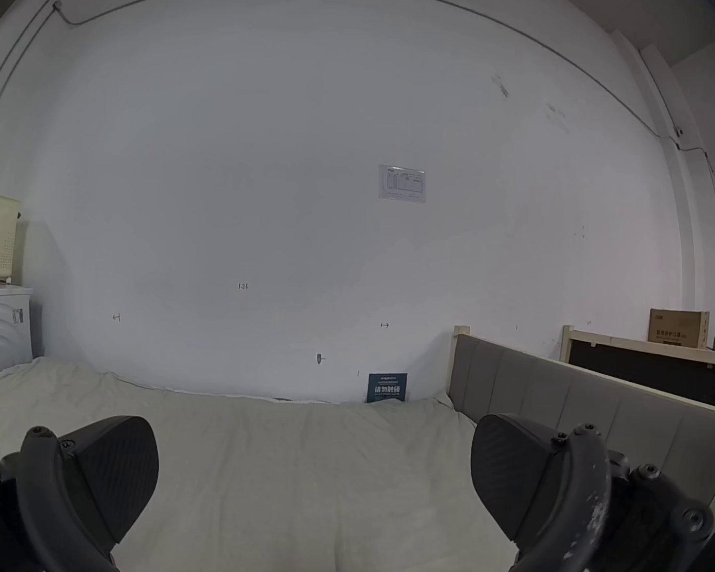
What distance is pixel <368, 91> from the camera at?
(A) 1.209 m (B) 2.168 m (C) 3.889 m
(A) 1.209 m
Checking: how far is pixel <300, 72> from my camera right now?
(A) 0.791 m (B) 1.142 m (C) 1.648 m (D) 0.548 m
(B) 1.142 m
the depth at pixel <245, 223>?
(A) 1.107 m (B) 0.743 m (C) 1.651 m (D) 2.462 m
(A) 1.107 m
